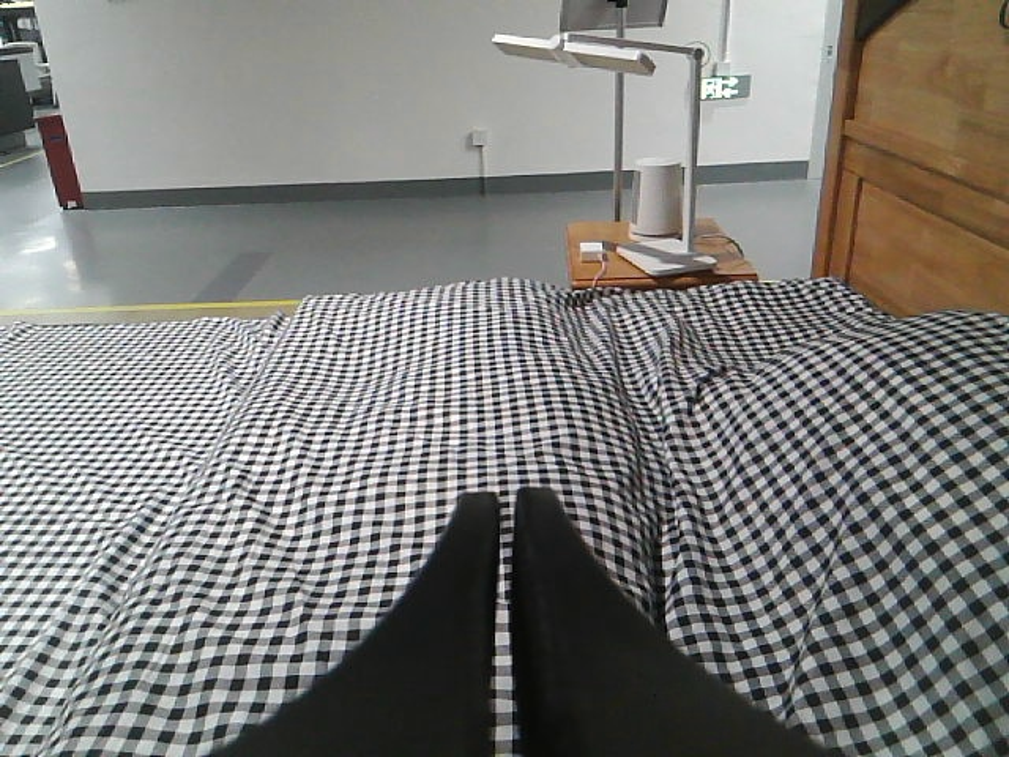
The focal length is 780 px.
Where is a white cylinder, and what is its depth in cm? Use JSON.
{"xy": [658, 193], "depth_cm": 185.6}
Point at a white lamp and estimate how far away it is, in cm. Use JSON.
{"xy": [576, 52], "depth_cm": 129.5}
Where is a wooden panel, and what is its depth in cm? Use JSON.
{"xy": [923, 175], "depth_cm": 113.1}
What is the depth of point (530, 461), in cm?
82.1
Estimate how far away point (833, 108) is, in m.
1.417
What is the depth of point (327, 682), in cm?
6.7
